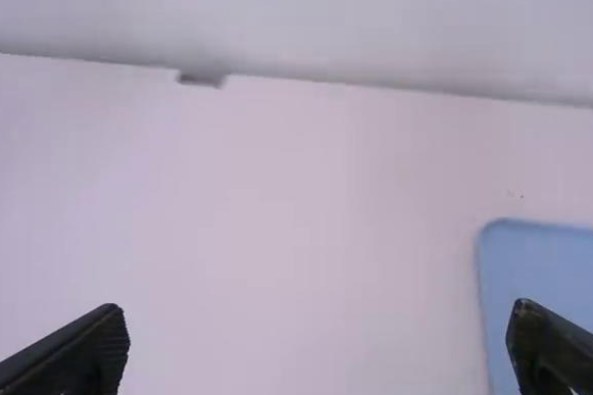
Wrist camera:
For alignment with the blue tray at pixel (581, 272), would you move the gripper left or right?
Right
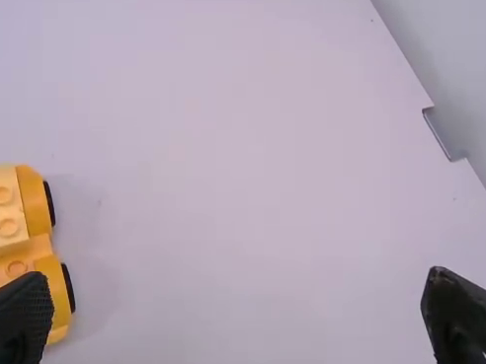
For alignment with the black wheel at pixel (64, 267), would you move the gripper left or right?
Left
